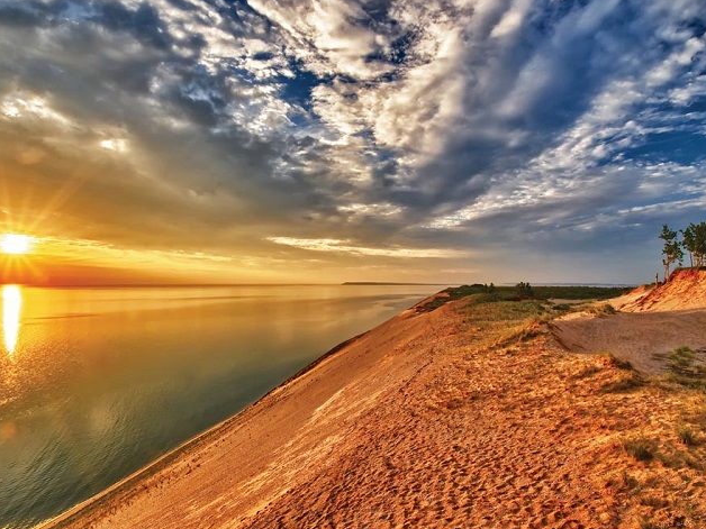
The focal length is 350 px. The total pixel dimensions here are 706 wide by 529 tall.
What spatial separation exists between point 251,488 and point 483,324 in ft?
63.3

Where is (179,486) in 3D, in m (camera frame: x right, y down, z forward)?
(-6.32, 8.18, 13.00)

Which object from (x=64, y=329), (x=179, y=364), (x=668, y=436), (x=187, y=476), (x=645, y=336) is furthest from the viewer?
(x=64, y=329)

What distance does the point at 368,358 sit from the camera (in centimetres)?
2502

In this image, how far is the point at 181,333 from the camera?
5671cm

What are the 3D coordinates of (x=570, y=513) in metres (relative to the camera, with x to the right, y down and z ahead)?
(3.37, 3.87, 5.26)

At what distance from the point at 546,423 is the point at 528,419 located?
1.77 feet

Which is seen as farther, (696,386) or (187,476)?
(187,476)

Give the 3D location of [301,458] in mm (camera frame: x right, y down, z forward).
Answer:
(-1514, 5884, 10540)

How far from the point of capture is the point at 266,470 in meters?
10.9

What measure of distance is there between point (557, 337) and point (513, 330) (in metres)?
1.99

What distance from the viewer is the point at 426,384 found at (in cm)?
1360

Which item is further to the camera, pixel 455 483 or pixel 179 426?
pixel 179 426

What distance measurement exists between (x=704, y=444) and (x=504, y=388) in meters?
5.47

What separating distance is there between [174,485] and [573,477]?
1358cm

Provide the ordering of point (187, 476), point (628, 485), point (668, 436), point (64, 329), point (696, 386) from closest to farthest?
1. point (628, 485)
2. point (668, 436)
3. point (696, 386)
4. point (187, 476)
5. point (64, 329)

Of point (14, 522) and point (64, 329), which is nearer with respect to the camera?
point (14, 522)

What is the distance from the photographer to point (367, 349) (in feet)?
94.0

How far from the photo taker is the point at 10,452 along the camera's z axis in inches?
767

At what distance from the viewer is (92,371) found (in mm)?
34763

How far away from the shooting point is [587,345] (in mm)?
17095

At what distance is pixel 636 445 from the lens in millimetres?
6346

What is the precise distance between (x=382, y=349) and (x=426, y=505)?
20.3 m
